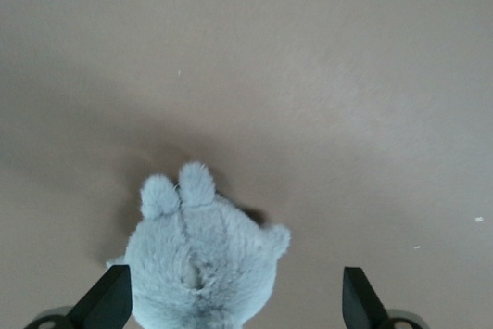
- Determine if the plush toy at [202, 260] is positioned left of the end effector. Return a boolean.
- true
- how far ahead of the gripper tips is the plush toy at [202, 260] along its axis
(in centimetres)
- 2.3 cm
